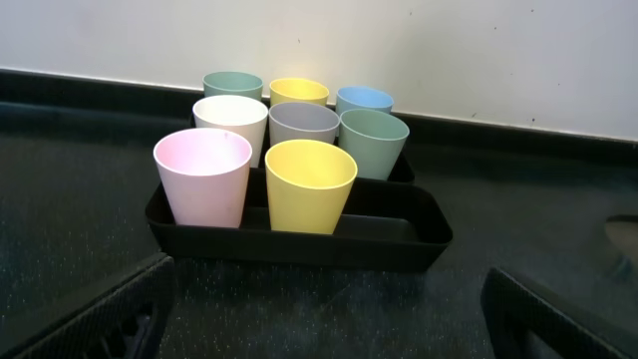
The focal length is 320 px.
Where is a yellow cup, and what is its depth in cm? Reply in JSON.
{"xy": [311, 168], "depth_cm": 30.7}
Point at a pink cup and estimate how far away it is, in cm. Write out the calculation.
Position in the image: (202, 155)
Edges: (197, 224), (204, 128)
Apparent span = √((204 − 197)² + (224 − 128)²) = 96 px
Real span ≈ 8.5 cm
Depth = focal length × real span ÷ apparent span = 320 × 8.5 ÷ 96 = 28.3 cm
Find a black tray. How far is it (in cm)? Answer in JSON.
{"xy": [380, 225], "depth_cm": 35.0}
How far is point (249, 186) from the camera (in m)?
0.337
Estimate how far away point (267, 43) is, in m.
0.491
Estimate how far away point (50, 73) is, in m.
0.497
